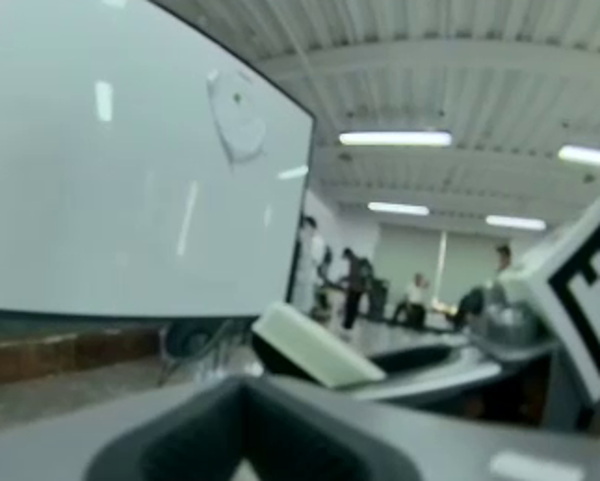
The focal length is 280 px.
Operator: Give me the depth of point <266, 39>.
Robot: 220.5 centimeters.
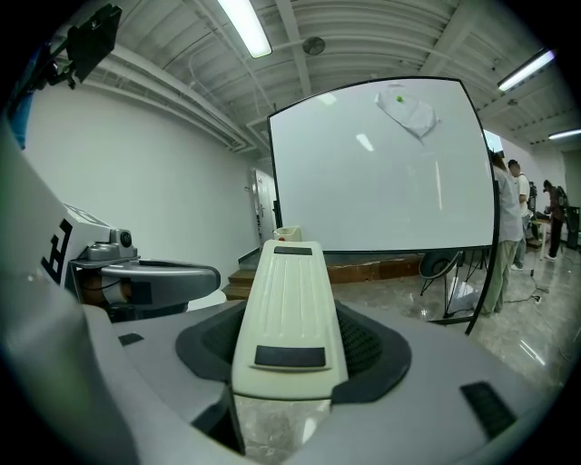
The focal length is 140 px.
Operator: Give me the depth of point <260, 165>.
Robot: 372.5 centimeters.
